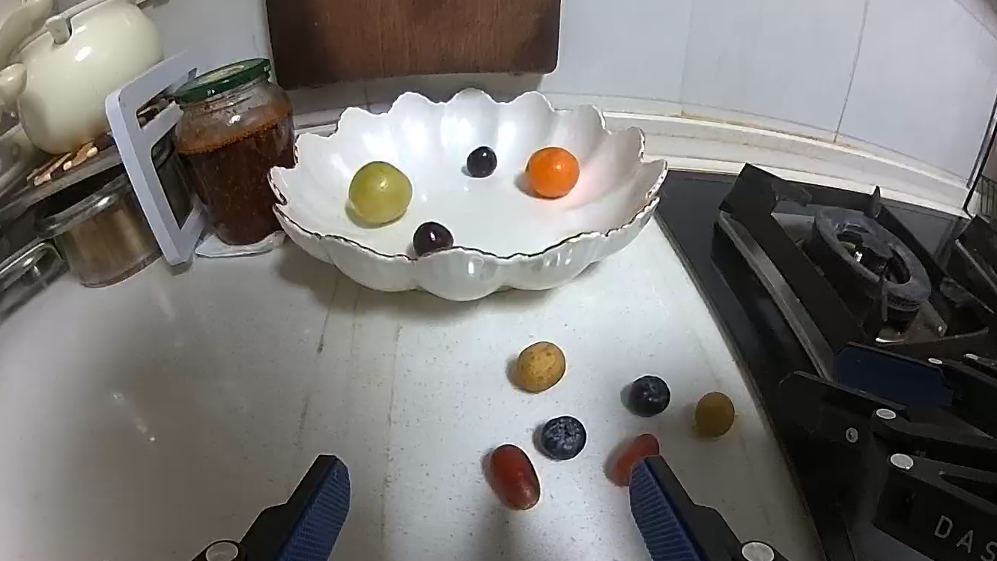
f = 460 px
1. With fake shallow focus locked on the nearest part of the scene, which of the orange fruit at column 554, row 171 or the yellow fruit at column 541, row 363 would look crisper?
the yellow fruit
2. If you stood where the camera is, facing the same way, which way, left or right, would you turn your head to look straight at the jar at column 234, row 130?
left
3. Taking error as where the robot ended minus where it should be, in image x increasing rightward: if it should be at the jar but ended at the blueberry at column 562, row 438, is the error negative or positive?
positive
